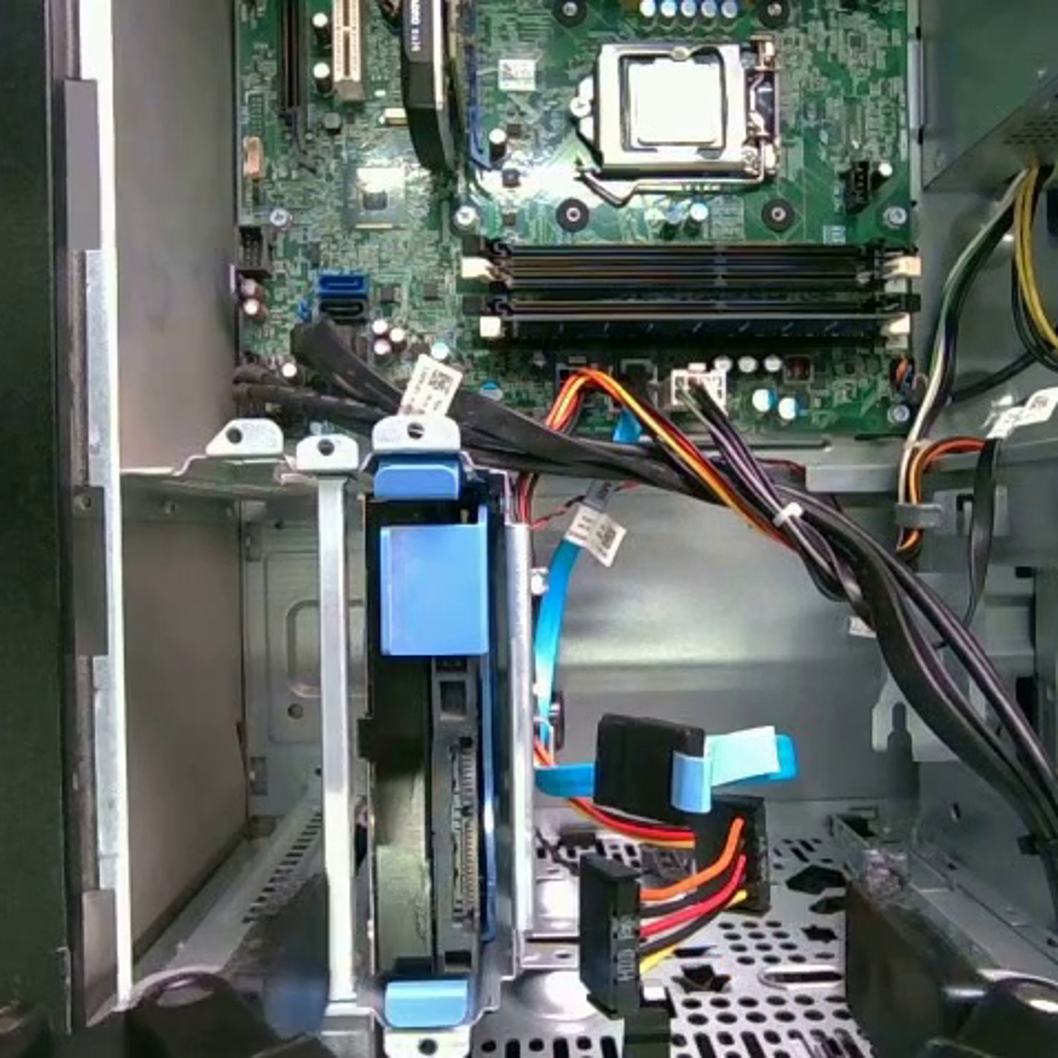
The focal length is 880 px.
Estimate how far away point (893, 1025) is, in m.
0.12
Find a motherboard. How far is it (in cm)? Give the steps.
Pixel: (521, 193)
Edge pixels: (240, 218), (910, 218)
Apparent span = 910 − 240 = 670 px
Real span ≈ 24.4 cm
Depth = focal length × real span / apparent span = 880 × 24.4 / 670 = 32.0 cm
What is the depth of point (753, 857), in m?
0.18
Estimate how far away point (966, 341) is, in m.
0.33
